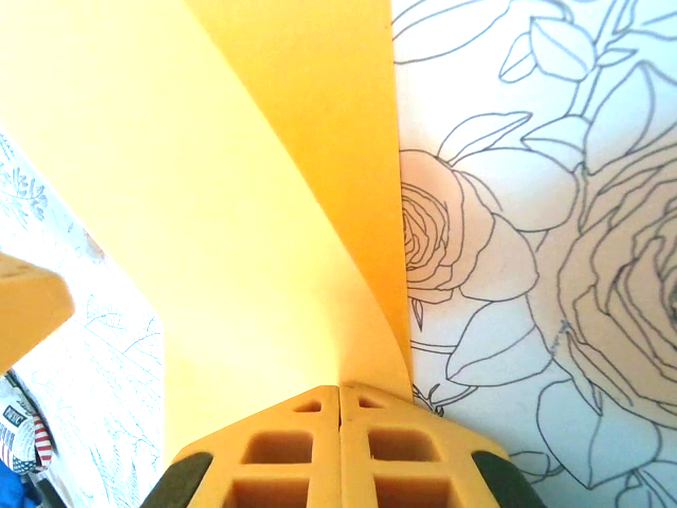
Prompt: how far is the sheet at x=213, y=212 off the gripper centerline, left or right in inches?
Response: left by 1.3 in

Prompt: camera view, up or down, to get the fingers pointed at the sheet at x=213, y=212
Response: up

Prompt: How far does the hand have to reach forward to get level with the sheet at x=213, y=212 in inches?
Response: 1.1 in

